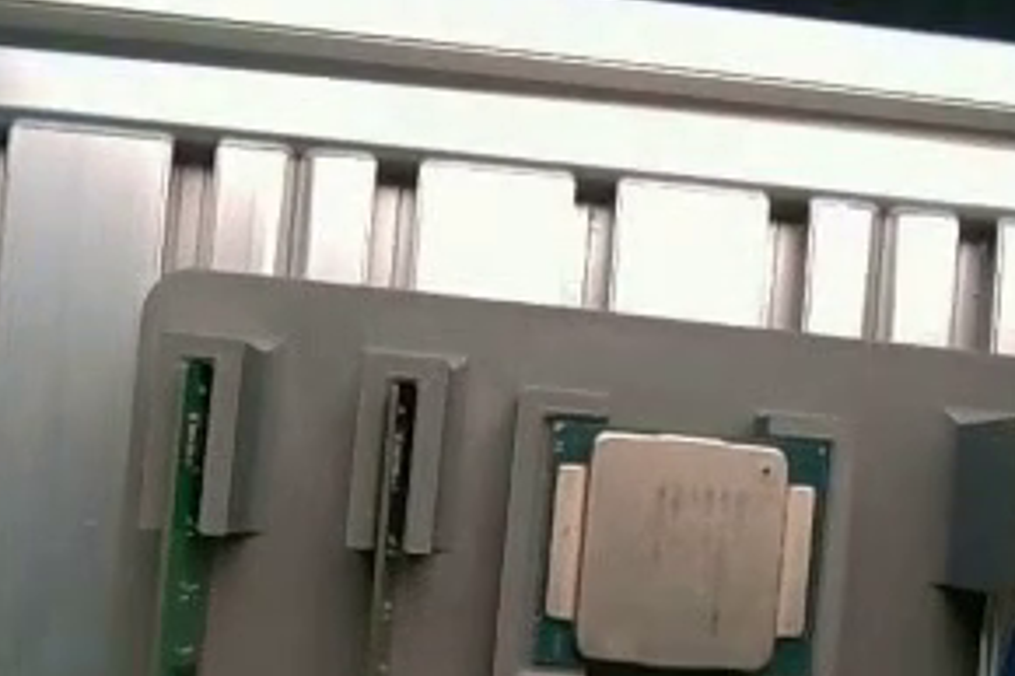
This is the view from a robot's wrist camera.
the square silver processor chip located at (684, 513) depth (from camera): 25.7 cm
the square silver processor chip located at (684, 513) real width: 3.7 cm
